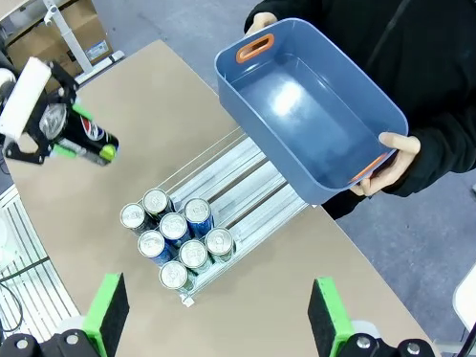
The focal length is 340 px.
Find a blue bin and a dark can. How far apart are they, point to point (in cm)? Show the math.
Blue bin: at (315, 115), depth ≈ 58.4 cm
Dark can: at (173, 225), depth ≈ 63.7 cm
Difference across the image ≈ 32.4 cm
Depth difference = 63.7 - 58.4 = 5.3 cm
Distance = √(difference across the image² + depth difference²) = √(32.4² + 5.3²) = 32.8 cm
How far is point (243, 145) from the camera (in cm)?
83.3
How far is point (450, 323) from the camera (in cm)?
141.2
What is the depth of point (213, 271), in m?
0.727
